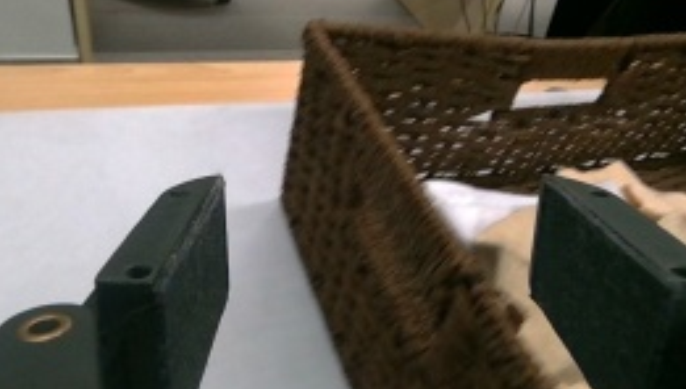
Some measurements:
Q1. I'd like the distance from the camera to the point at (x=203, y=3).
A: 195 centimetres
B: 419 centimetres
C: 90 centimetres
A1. A

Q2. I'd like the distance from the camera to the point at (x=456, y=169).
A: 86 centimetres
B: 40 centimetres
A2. B

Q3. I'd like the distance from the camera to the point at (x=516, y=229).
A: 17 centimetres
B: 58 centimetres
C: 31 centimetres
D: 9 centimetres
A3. C

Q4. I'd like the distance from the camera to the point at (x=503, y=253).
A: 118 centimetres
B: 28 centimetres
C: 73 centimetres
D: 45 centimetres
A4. B

